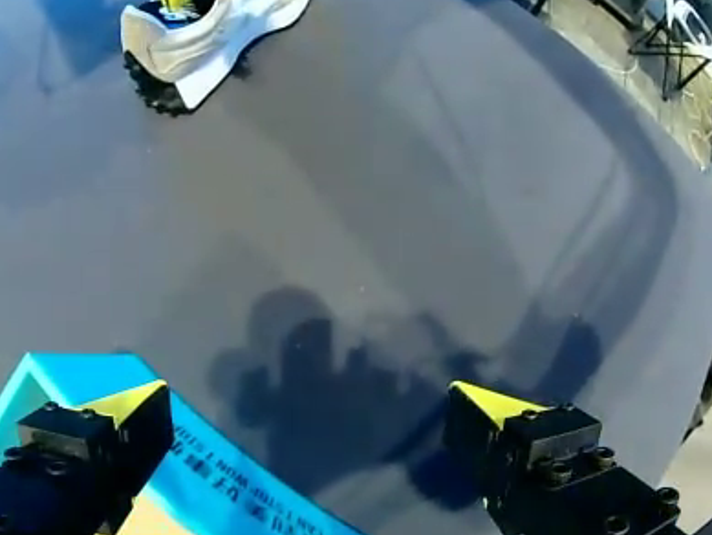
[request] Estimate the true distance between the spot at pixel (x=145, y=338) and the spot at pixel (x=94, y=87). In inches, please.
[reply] 12
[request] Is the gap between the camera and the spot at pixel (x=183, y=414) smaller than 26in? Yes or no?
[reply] yes
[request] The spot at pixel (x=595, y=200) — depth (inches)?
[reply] 15
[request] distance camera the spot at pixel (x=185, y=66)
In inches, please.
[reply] 12
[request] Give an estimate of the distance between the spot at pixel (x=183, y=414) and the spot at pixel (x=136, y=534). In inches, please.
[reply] 6
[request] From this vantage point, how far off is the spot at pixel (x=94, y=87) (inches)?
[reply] 13
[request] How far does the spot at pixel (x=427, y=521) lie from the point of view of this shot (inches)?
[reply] 12
